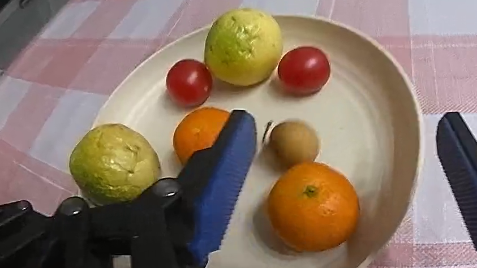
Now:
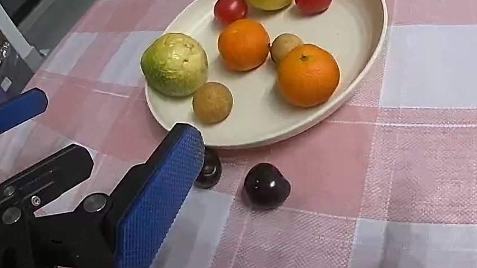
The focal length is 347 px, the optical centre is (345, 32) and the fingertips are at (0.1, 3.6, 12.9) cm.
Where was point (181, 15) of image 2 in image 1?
[123, 85]
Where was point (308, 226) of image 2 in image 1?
out of view
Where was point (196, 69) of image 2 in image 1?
[146, 182]
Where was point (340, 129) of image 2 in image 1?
out of view
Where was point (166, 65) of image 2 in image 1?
[103, 179]
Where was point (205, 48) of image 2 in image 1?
[156, 146]
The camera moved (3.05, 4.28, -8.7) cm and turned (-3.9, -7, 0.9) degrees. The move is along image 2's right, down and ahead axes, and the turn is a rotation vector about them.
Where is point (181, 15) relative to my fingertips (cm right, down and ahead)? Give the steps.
Match in image 1: (123, 85)
Lens distortion: too large to triangulate
Depth ~ 32.0 cm
Right of the camera ~ -16.4 cm
Down from the camera ~ -1.7 cm
From the fingertips = (right, down, depth) - fingertips = (-16.4, -1.7, 32.0) - (0.1, 3.6, 12.9) = (-16.5, -5.3, 19.1) cm
Is that point where the fingertips would close? no
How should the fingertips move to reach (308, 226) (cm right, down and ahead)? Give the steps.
Match in image 1: out of view, so can't triangulate
Depth ~ 18.0 cm
Right of the camera ~ -2.2 cm
Down from the camera ~ 11.4 cm
From the fingertips = (right, down, depth) - fingertips = (-2.2, 11.4, 18.0) - (0.1, 3.6, 12.9) = (-2.3, 7.8, 5.1) cm
Is that point where the fingertips would close? no
